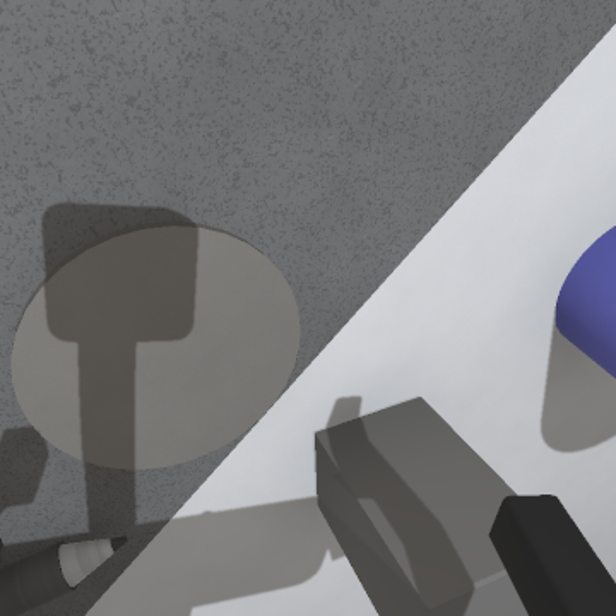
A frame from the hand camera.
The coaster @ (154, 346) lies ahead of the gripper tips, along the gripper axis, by 6.4 centimetres.
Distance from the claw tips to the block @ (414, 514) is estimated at 9.4 centimetres.
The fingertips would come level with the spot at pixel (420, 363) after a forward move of 10.0 centimetres.
